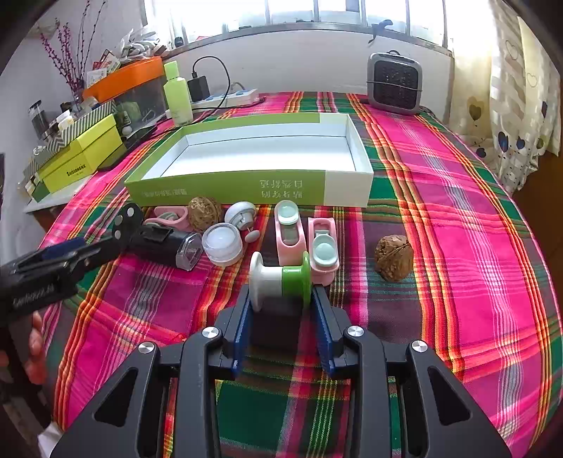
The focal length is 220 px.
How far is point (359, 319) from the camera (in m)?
0.11
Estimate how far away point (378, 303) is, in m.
0.12
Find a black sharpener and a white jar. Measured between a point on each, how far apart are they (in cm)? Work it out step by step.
Black sharpener: at (165, 247), depth ≈ 14.0 cm
White jar: at (222, 244), depth ≈ 14.0 cm
Gap across the image ≈ 4.4 cm
Depth gap = 14.0 − 14.0 = 0.0 cm
Total distance = √(gap across the image² + depth gap²) = √(4.4² + 0.0²) = 4.4 cm
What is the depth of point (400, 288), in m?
0.12
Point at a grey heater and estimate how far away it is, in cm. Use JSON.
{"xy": [394, 82], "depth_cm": 30.6}
